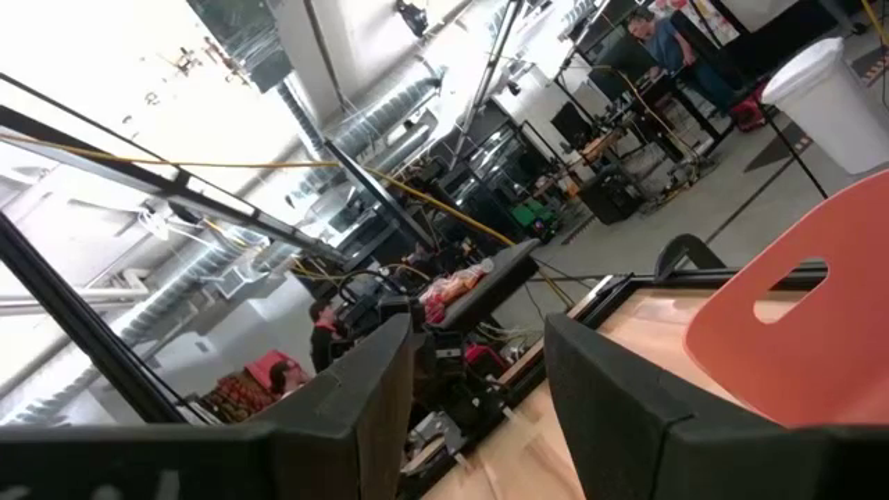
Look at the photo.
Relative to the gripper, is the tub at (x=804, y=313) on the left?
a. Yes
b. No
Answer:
b
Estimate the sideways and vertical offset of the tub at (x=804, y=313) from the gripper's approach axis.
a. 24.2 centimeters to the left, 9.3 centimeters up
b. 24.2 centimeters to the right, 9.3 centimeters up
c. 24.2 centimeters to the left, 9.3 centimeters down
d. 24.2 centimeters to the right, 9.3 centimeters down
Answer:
d
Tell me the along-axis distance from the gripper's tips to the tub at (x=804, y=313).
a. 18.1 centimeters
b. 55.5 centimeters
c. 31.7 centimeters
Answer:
a
